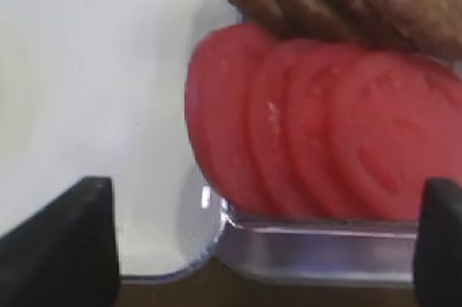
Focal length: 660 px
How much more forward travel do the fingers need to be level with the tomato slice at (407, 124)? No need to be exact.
About 15 centimetres

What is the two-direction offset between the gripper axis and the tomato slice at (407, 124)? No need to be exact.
6 centimetres to the right, then 5 centimetres down

